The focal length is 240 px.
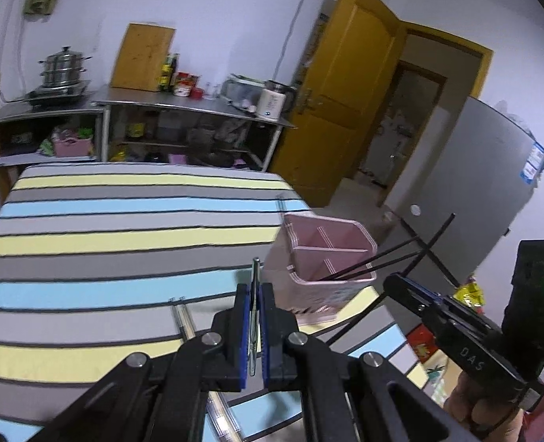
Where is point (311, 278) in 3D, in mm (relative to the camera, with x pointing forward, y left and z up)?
(351, -59, -84)

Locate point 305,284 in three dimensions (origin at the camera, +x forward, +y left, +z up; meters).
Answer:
(0.276, -0.040, -0.073)

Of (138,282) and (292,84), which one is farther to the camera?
(292,84)

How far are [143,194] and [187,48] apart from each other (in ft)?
4.277

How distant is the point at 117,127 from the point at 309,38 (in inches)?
60.11

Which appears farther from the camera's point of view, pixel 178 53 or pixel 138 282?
pixel 178 53

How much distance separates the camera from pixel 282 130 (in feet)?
5.207

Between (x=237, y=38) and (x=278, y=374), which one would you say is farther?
(x=237, y=38)

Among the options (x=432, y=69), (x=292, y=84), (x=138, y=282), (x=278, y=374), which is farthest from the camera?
(x=432, y=69)

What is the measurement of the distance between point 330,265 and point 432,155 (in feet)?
9.395

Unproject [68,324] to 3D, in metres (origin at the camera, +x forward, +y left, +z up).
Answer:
(0.205, 0.253, -0.130)

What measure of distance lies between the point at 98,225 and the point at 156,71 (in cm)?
127.6

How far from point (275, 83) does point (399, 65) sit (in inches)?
101.15

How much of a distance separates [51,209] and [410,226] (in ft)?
4.507

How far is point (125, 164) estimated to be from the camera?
52.4 centimetres

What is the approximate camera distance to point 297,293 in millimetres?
288

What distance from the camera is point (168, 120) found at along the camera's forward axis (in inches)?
53.39

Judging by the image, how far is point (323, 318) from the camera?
369 mm

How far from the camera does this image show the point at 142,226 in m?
0.390

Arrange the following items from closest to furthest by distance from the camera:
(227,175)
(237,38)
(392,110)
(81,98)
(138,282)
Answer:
(138,282), (227,175), (81,98), (237,38), (392,110)

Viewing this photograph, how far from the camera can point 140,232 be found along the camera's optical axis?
1.240 feet

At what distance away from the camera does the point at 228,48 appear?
1.314 m

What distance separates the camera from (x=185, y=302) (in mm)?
312
